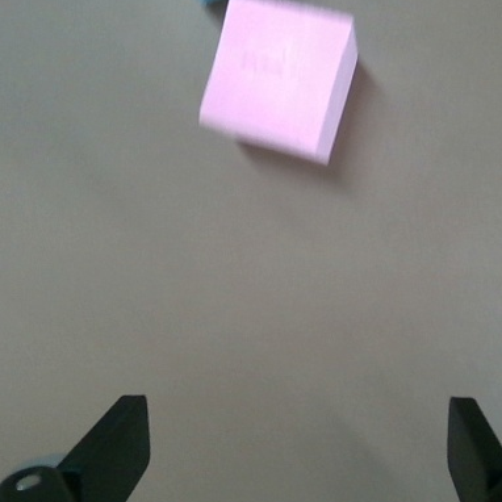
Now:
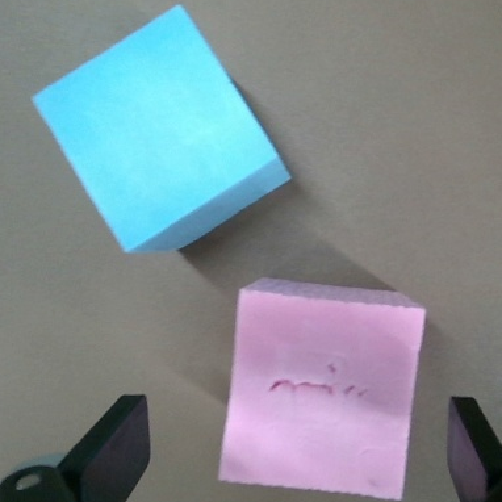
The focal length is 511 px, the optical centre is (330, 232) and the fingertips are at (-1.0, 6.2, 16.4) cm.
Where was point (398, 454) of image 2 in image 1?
[319, 113]
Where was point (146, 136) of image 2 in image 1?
out of view
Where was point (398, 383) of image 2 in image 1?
[327, 69]
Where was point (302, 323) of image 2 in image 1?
[268, 22]
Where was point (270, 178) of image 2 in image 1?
out of view
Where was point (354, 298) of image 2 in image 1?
[305, 11]
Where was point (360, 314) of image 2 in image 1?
[308, 21]
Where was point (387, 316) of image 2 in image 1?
[325, 25]
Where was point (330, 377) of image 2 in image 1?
[282, 56]
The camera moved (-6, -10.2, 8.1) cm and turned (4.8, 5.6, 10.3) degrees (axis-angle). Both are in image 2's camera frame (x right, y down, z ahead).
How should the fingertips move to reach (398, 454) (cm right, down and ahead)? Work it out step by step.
In image 1: (319, 113)
Lens distortion: small
Corrected for the turn = (319, 113) rotated by (-4.8, -5.6, -10.3) degrees = (252, 165)
Shift in y = 165 - 454 = -289 px
Pixels from centre = 165 - 232 = -67 px
Depth = (focal length * move down - pixels from centre * move ahead) / shift = (511 * (-10.2) - (-67) * 8.1) / (-289) = (-5212.2 - (-542.7)) / (-289) = -4669.5 / (-289) = 16.2 cm
Right of the camera = (x - centre x) * depth / focal length = (398 - 330) * 16.2 / 511 = 2.2 cm
Down from the camera = (y - centre y) * depth / focal length = (454 - 232) * 16.2 / 511 = 7.0 cm
From the fingertips = (right, down, depth) - fingertips = (2.2, 7.0, 16.2) - (-1.0, 6.2, 16.4) = (3.2, 0.8, -0.2) cm
Between the fingers? maybe
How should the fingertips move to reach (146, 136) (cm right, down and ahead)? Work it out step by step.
In image 1: out of view, so can't triangulate
Depth ≈ 16.6 cm
Right of the camera = (x - centre x) * depth / focal length = (146 - 330) * 16.6 / 511 = -6.0 cm
Down from the camera = (y - centre y) * depth / focal length = (136 - 232) * 16.6 / 511 = -3.1 cm
From the fingertips = (right, down, depth) - fingertips = (-6.0, -3.1, 16.6) - (-1.0, 6.2, 16.4) = (-5.0, -9.3, 0.2) cm
Between the fingers? no
